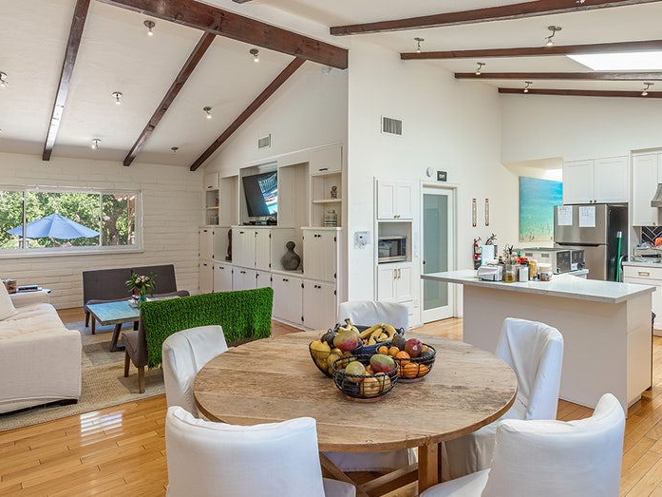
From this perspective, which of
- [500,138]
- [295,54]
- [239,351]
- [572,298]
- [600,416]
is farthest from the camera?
[500,138]

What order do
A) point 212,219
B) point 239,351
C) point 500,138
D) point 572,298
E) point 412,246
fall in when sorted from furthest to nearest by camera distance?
point 212,219
point 500,138
point 412,246
point 572,298
point 239,351

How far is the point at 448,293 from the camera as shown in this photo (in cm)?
664

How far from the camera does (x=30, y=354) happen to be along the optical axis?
3544mm

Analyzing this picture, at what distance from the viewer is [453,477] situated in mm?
2048

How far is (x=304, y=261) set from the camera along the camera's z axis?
6.05 m

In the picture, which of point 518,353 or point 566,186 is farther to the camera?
point 566,186

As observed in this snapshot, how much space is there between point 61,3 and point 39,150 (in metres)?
3.98

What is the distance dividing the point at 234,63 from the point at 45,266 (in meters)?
4.81

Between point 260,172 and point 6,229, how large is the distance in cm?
415

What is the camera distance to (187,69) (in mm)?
5573

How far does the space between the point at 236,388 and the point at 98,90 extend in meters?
5.52

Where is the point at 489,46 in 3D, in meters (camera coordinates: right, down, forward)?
(1.66, -2.12, 4.69)

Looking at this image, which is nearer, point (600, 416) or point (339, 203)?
point (600, 416)

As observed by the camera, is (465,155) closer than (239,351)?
No

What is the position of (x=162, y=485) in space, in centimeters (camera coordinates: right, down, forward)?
(-91, 129, 256)

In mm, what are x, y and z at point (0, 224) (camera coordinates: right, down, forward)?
(-5194, -376, 7597)

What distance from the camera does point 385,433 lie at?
1377 mm

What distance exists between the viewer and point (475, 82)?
6.67m

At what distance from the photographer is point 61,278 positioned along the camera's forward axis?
7949mm

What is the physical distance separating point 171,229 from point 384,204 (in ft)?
16.1

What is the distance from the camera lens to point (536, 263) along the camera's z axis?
386 centimetres

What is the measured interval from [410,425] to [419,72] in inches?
216
